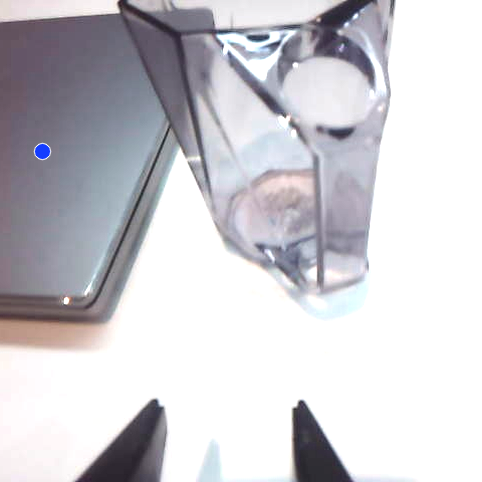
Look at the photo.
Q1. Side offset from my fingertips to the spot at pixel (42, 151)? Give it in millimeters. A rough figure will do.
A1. Left by 110 mm.

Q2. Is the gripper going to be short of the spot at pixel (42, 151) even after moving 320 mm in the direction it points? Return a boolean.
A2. False

